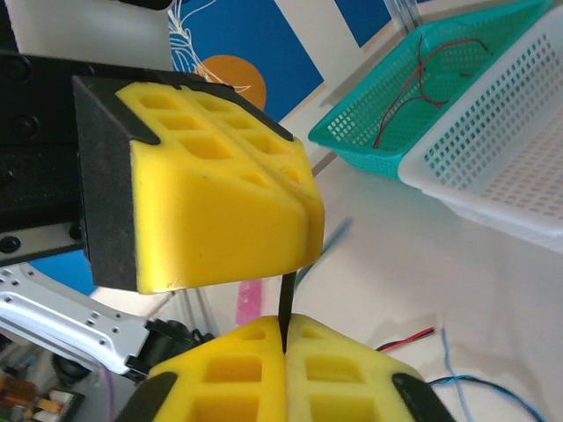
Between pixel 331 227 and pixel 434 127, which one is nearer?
pixel 434 127

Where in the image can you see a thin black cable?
(286, 301)

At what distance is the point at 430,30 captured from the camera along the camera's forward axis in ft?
2.232

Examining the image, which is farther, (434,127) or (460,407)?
(434,127)

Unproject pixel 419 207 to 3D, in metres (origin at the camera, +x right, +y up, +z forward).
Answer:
(0.208, 0.006, 0.515)

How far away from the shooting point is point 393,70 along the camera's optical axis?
69.3cm

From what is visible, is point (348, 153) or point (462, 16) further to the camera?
point (462, 16)

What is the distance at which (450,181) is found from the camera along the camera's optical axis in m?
0.455

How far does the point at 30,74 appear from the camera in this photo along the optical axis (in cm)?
9.1

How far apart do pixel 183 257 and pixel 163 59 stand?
0.285 ft

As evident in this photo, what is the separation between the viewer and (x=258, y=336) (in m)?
0.080

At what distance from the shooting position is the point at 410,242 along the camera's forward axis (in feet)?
1.581

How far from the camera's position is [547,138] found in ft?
1.484

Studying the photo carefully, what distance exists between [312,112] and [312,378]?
0.747m

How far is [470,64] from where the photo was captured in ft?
2.128

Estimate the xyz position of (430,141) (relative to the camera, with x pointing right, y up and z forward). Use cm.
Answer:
(19.3, 8.9, 44.0)

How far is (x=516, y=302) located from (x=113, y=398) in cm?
66.8

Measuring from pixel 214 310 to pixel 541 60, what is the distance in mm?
647
